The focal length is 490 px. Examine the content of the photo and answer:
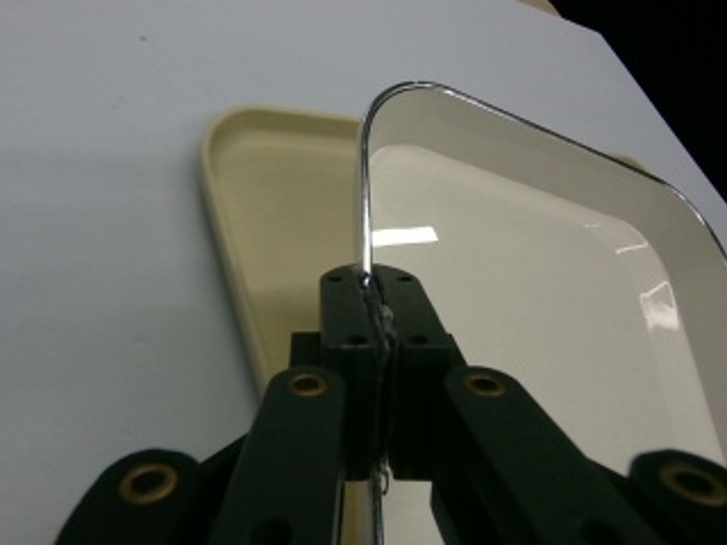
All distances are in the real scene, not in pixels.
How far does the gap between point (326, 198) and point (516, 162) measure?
7.8cm

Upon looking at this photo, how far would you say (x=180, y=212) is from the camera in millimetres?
168

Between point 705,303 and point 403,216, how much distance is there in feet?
0.38

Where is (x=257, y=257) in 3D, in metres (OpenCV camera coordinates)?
(-0.038, -0.005, 0.173)

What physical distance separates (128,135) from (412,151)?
4.06 inches

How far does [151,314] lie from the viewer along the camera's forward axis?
144mm

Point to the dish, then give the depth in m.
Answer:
(550, 298), 0.156 m

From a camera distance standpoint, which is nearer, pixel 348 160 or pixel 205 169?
pixel 205 169

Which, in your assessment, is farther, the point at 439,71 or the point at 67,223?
the point at 439,71

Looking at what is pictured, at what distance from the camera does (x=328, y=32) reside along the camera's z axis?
0.922ft

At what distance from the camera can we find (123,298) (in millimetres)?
142

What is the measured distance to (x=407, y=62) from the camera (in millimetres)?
316

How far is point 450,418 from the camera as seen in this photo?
68mm

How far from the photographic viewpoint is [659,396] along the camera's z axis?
0.516 feet

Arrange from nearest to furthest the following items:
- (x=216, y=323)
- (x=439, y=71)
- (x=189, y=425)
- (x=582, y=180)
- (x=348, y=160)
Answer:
1. (x=189, y=425)
2. (x=216, y=323)
3. (x=582, y=180)
4. (x=348, y=160)
5. (x=439, y=71)

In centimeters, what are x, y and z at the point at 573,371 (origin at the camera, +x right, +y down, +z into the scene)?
(6.0, 2.8, 14.7)

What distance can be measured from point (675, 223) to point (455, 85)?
0.19 meters

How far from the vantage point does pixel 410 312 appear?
0.08 m
